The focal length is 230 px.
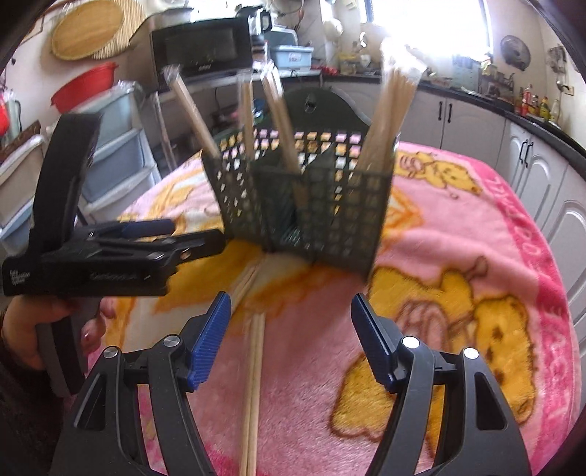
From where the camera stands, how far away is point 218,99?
1.122 metres

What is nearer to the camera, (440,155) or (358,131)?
(358,131)

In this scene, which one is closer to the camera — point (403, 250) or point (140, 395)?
point (140, 395)

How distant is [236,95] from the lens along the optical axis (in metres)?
1.208

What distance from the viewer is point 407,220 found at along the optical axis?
0.261 metres

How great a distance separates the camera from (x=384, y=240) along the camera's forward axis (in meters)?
0.239

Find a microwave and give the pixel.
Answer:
[204,47]

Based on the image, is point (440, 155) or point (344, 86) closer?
point (440, 155)

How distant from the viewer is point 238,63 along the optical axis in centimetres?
66.4

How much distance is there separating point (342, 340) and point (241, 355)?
0.082m

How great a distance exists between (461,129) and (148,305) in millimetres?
1585

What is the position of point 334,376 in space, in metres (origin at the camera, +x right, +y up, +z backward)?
(0.032, -0.100, -0.141)

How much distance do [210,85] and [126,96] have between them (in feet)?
1.106

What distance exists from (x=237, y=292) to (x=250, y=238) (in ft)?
0.231

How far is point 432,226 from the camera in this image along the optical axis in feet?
0.816

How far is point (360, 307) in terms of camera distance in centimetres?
10.4

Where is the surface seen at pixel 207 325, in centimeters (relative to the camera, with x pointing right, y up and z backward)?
(-3.6, -3.6, -8.7)

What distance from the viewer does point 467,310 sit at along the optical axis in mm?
158
